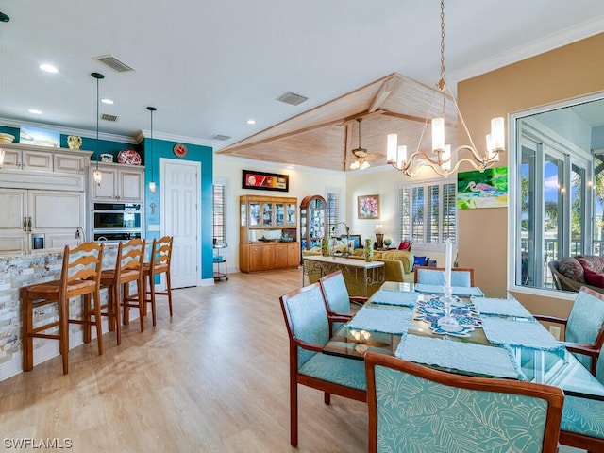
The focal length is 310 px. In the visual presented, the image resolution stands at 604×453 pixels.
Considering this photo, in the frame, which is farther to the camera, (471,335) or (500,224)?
(500,224)

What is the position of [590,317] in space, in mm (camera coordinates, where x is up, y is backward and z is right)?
(-495, -1700, 1568)

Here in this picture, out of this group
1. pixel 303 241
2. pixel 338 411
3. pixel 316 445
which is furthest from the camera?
pixel 303 241

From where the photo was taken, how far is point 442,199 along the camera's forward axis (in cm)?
787

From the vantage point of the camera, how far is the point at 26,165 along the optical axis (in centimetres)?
461

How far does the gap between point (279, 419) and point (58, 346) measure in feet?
8.06

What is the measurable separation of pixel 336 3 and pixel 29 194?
4.99 metres

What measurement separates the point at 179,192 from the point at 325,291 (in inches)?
181

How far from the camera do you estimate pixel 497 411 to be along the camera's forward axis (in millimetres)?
824

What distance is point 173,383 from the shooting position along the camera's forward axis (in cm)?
251

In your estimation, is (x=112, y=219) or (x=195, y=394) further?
(x=112, y=219)

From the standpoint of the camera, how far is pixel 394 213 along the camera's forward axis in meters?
8.81

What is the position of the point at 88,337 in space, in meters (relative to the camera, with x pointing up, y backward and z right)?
(-1.20, -3.37, -2.30)

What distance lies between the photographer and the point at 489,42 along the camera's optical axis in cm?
279

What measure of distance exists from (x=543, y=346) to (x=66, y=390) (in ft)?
10.3

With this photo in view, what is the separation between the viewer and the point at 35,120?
4.86 m

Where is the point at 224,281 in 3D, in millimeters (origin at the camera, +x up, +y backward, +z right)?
(-1173, -6641, -1654)

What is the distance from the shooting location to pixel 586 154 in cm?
315

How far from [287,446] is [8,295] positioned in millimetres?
2583

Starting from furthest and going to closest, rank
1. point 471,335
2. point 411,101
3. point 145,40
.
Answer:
point 411,101
point 145,40
point 471,335

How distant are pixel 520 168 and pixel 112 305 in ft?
15.2

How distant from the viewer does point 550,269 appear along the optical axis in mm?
3092
